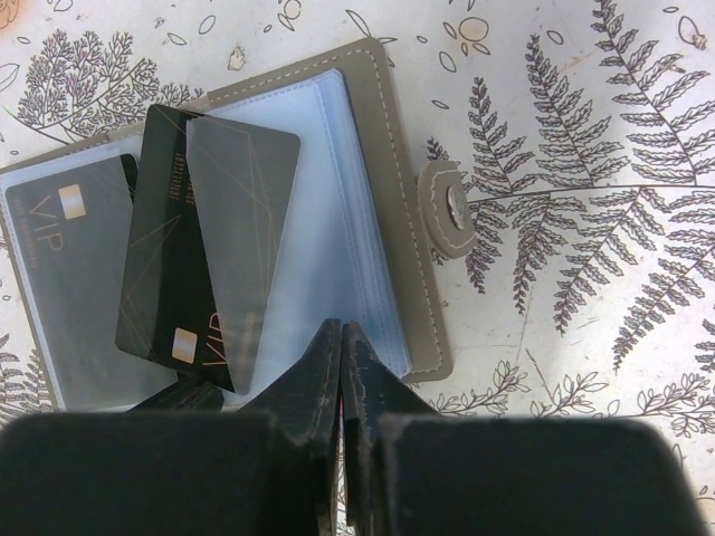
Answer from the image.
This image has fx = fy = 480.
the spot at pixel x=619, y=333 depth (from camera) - 137 millimeters
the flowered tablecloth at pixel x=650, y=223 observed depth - 132 millimeters
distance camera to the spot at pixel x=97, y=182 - 160 millimeters
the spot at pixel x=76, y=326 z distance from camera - 168 millimeters
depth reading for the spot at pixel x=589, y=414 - 142 millimeters
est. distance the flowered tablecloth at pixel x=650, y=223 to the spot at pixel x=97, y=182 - 170 millimeters
